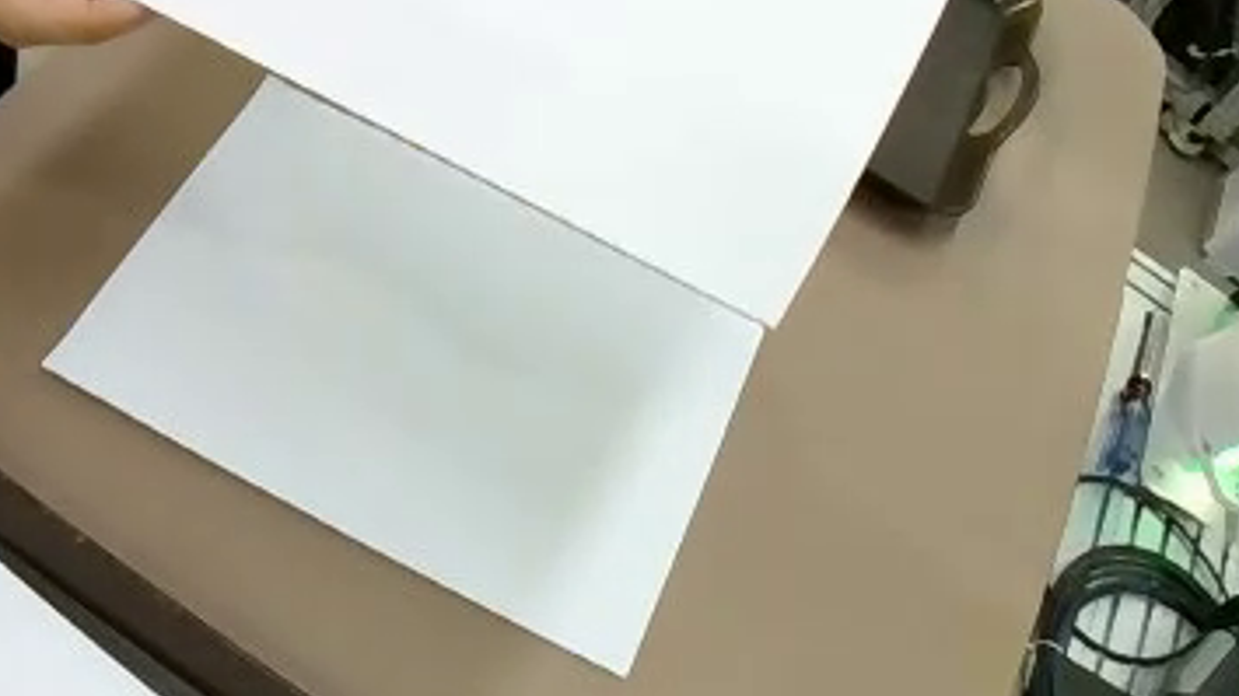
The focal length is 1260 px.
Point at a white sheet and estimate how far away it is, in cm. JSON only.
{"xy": [418, 358], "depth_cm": 60.0}
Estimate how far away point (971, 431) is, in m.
0.675
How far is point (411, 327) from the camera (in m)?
0.607
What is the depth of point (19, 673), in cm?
47.8
